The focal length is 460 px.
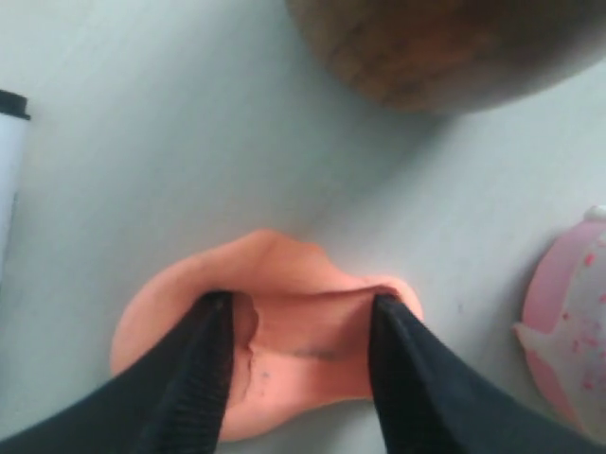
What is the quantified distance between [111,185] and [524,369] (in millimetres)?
112

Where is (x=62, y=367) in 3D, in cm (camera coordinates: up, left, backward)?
(-3.9, 5.7, -11.3)

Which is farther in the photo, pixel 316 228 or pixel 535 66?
pixel 316 228

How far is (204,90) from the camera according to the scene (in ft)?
0.37

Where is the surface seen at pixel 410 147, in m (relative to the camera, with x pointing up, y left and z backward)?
(0.015, -0.027, -0.115)

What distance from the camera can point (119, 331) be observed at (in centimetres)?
10.5

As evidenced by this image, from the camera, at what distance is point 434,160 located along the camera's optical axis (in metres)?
0.12

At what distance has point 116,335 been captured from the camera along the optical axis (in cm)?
10.5

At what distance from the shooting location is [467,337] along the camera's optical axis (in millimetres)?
118

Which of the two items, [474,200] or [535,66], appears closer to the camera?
[535,66]

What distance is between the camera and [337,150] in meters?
0.11

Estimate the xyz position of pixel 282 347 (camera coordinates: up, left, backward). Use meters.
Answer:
(-0.034, 0.004, -0.111)

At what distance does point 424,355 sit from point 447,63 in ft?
0.17

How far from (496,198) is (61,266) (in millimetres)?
107

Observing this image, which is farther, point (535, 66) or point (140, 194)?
point (140, 194)

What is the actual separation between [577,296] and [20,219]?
0.13 meters

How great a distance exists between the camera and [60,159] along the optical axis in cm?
11.1

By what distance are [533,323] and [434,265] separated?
28 millimetres

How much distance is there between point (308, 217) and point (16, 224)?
0.226 feet

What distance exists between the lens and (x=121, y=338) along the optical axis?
0.10 m

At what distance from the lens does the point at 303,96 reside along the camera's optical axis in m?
0.11
